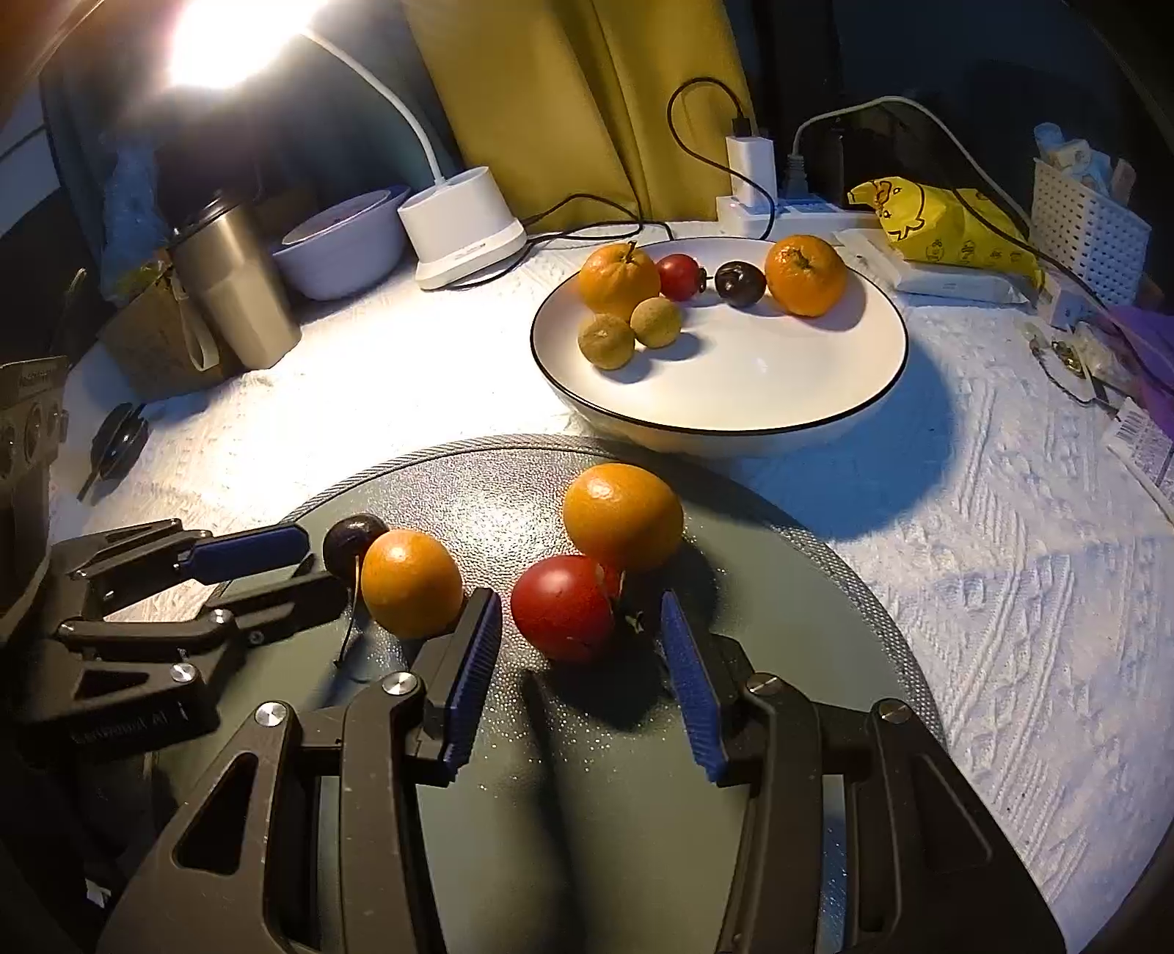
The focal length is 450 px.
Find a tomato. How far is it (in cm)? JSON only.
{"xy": [560, 604], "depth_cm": 11.2}
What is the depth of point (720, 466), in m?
0.165
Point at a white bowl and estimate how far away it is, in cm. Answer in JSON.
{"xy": [760, 379], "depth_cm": 18.6}
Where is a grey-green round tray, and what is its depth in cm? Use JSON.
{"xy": [585, 833], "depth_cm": 9.3}
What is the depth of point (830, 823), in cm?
7.9
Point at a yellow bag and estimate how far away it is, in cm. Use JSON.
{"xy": [927, 223], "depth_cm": 18.8}
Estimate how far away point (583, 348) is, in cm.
20.2
